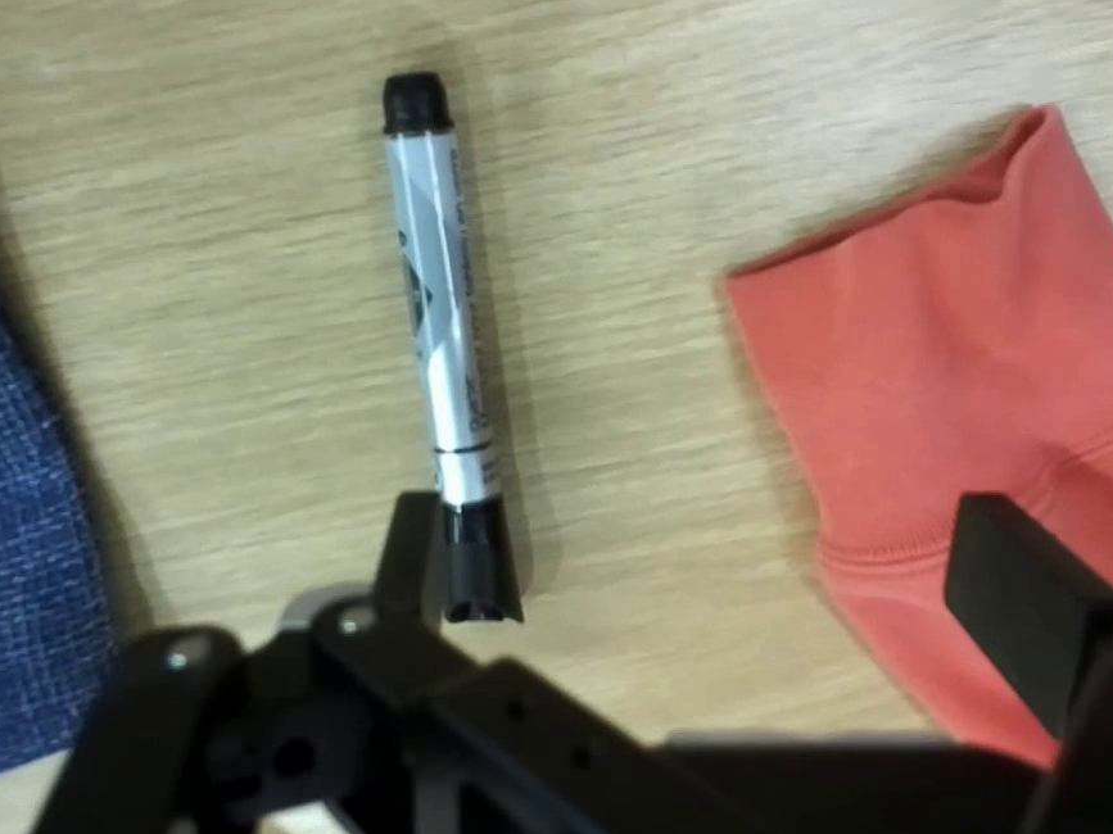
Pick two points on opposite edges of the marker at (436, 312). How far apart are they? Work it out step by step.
Physical size ≈ 13.1 cm
Opposite edges: (403, 75), (480, 619)
Apparent size = √((480 - 403)² + (619 - 75)²) = 549 px
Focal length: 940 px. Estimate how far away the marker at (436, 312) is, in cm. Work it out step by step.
Distance = focal length · physical size / apparent size = 940 · 13.1 / 549 = 22.4 cm
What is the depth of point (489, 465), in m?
0.229
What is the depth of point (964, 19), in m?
0.217
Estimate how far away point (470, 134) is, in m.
0.218
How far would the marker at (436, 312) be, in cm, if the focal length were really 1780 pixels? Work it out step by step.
Distance = focal length · physical size / apparent size = 1780 · 13.1 / 549 = 42.5 cm
